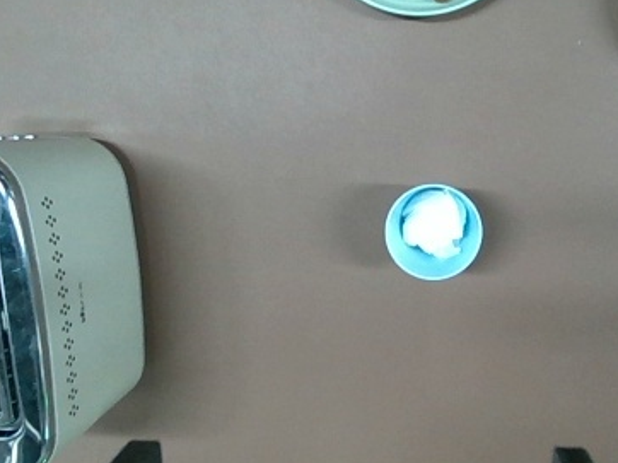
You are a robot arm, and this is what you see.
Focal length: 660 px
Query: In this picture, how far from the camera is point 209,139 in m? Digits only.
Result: 0.623
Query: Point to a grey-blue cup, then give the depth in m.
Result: 434,231, 0.565 metres
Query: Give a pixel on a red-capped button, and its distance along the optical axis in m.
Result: No red-capped button in view
